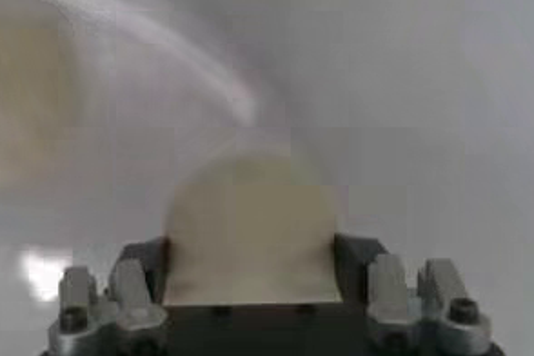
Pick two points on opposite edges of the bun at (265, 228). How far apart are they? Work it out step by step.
True span ≈ 6.6 cm
Edges: (166, 228), (335, 228)
Span in pixels = 335 - 166 = 169 px
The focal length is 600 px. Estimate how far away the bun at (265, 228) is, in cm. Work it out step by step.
Distance = focal length * true span / span in pixels = 600 * 6.6 / 169 = 23.4 cm
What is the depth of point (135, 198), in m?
0.309
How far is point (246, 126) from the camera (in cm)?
31.3
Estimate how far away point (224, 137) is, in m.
0.314
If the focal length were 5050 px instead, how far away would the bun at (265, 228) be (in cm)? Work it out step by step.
Distance = focal length * true span / span in pixels = 5050 * 6.6 / 169 = 197.2 cm
